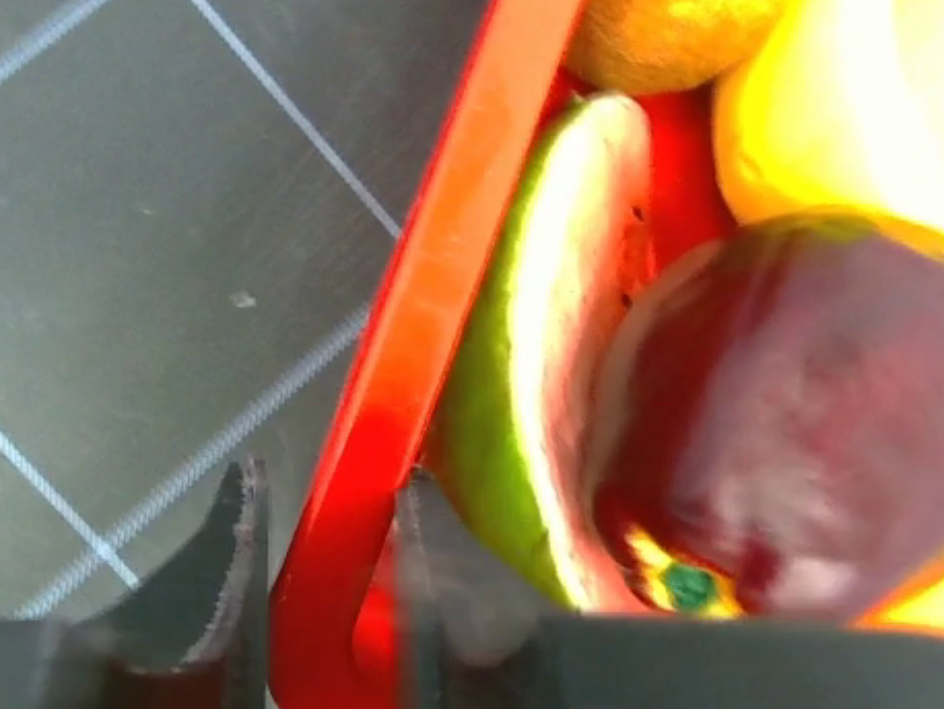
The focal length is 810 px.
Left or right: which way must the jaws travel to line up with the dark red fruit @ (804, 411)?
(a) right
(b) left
a
